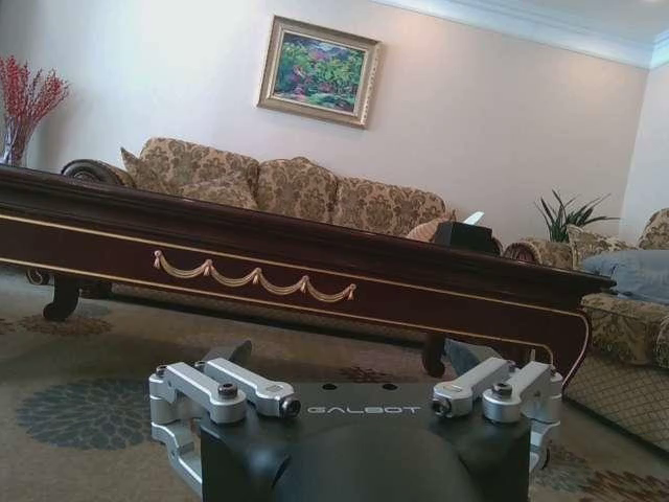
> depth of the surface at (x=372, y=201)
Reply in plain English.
The image puts the surface at (x=372, y=201) at a depth of 271 cm.
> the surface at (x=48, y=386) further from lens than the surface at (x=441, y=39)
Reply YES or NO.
NO
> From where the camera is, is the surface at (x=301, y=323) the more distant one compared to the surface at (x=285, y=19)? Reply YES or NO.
NO
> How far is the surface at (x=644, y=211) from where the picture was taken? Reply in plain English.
Seen from the camera, the surface at (x=644, y=211) lies at a depth of 306 cm.
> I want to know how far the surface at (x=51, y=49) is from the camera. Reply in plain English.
The surface at (x=51, y=49) sits 276 cm from the camera.
